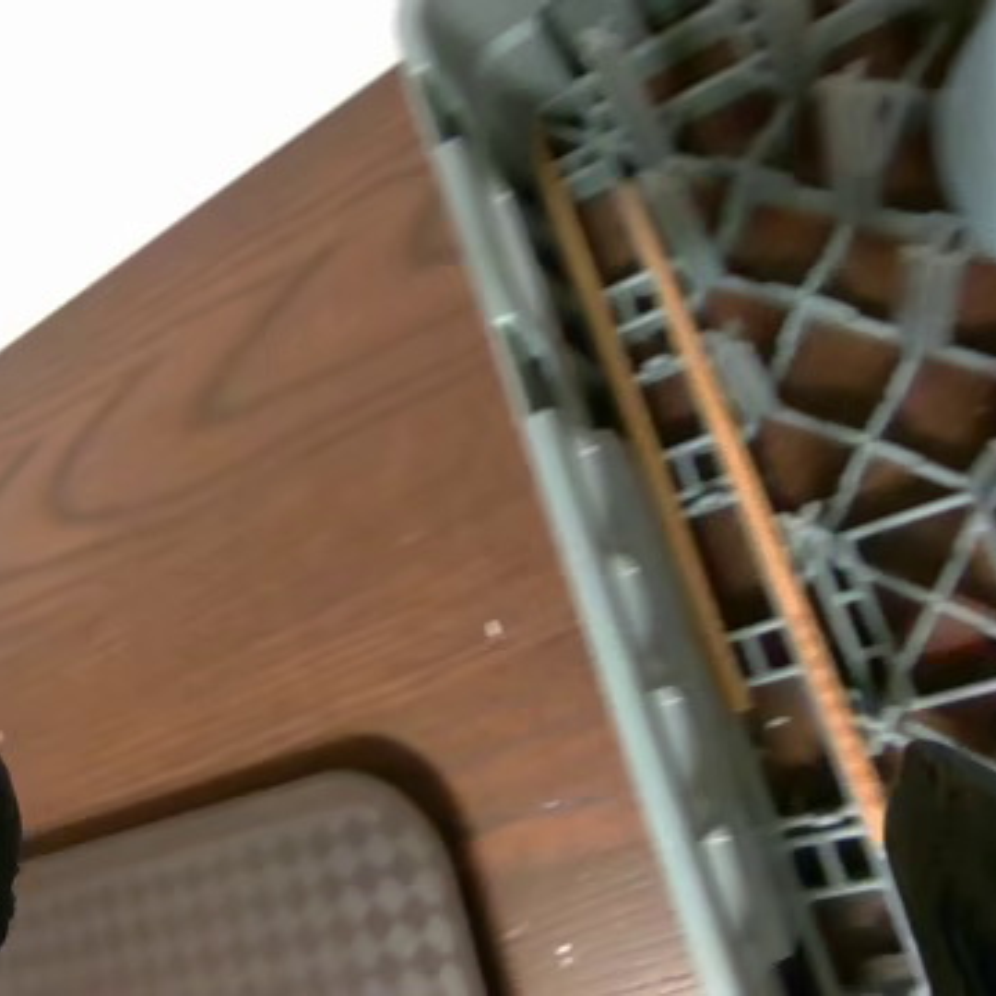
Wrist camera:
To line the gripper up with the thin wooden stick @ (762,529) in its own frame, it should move 10.8 centimetres right and 6.3 centimetres down.
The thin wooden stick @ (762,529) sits 29.6 centimetres from the camera.
